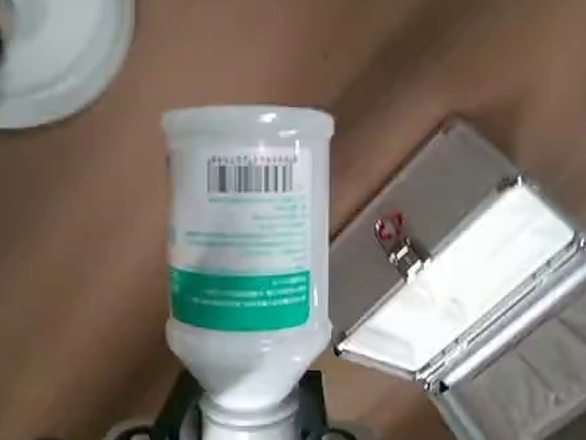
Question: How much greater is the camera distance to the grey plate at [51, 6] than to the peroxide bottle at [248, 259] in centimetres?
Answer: 23

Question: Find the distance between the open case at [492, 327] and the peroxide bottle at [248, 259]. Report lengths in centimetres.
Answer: 53

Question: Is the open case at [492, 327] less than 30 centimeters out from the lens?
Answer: No

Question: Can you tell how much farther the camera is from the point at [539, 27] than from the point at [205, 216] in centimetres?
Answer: 38

